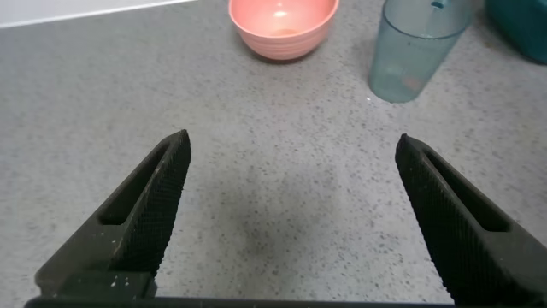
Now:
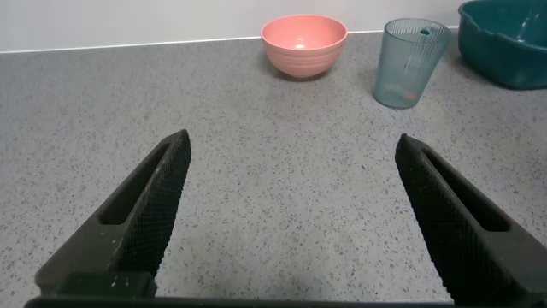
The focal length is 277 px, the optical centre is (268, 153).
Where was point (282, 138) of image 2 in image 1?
[260, 152]
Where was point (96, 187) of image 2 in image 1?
[66, 226]
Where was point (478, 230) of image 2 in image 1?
on the gripper
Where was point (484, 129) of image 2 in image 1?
[496, 130]
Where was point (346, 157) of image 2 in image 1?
[331, 178]
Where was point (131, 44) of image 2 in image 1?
[84, 13]
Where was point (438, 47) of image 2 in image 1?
[449, 42]
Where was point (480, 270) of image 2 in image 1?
on the gripper
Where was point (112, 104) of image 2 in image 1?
[72, 110]
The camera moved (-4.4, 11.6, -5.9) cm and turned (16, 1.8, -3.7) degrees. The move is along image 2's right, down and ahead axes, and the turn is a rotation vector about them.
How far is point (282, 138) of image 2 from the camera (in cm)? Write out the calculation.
Match in image 1: (260, 152)
Lens distortion: small
Corrected for the turn = (260, 152) rotated by (-16, -1.8, 3.7) degrees = (248, 231)
Parallax in y = 231 − 138 = 93 px
Pixels from centre = 231 − 153 = 78 px
Depth = (focal length × move down − pixels from centre × move ahead) ÷ parallax = (277 × 11.6 − 78 × (-5.9)) ÷ 93 = (3213.2 − (-460.2)) ÷ 93 = 3673.4 ÷ 93 = 39.5 cm
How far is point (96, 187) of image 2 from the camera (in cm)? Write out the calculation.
Match in image 1: (66, 226)
Lens distortion: small
Corrected for the turn = (66, 226) rotated by (-16, -1.8, 3.7) degrees = (19, 305)
Parallax in y = 305 − 187 = 118 px
Pixels from centre = 305 − 153 = 152 px
Depth = (focal length × move down − pixels from centre × move ahead) ÷ parallax = (277 × 11.6 − 152 × (-5.9)) ÷ 118 = (3213.2 − (-896.8)) ÷ 118 = 4110 ÷ 118 = 34.8 cm
